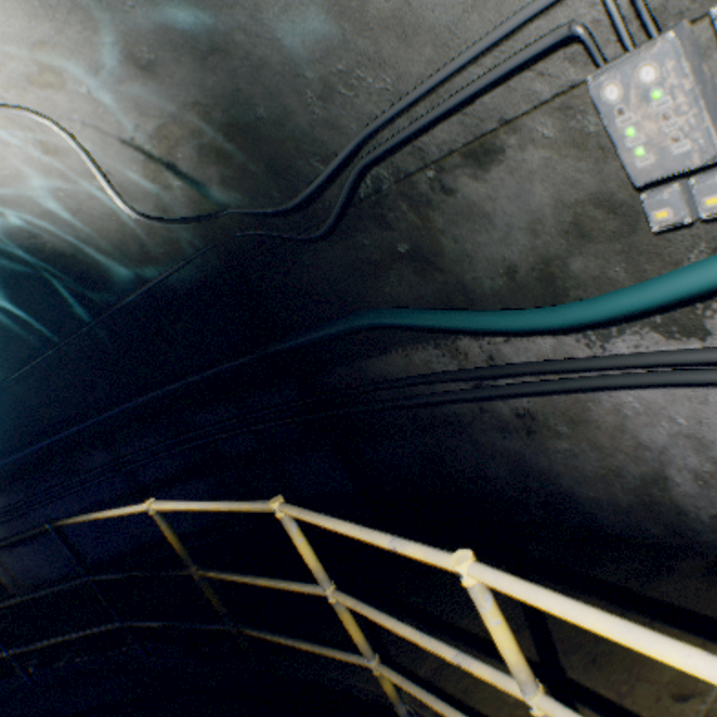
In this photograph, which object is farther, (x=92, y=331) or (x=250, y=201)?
(x=92, y=331)

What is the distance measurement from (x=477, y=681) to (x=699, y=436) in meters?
1.55

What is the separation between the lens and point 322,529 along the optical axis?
500 cm

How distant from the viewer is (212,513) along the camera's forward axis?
581cm

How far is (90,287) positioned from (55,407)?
1611 mm

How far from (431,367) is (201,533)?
11.8 ft

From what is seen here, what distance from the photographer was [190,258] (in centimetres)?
416

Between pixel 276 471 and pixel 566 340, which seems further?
pixel 276 471

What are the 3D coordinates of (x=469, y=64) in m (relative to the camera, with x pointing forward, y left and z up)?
(2.17, -0.42, 1.09)

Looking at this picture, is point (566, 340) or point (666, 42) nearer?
point (666, 42)

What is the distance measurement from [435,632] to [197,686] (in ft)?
9.46

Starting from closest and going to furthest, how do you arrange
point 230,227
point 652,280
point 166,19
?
point 652,280 → point 166,19 → point 230,227

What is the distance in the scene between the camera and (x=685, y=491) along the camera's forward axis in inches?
105

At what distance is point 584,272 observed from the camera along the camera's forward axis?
2.45 meters

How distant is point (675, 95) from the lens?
166 centimetres

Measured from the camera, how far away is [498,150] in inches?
93.6

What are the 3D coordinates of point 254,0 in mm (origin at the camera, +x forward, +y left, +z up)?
(2337, 401, 1399)

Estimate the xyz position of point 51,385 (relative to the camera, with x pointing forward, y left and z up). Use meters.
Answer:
(5.65, 2.86, -0.26)

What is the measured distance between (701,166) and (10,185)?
391 cm

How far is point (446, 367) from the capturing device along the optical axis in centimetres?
347

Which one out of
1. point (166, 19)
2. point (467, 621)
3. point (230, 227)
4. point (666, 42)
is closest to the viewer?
point (666, 42)

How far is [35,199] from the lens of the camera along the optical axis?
13.1ft

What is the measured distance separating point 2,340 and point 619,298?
5.22 metres
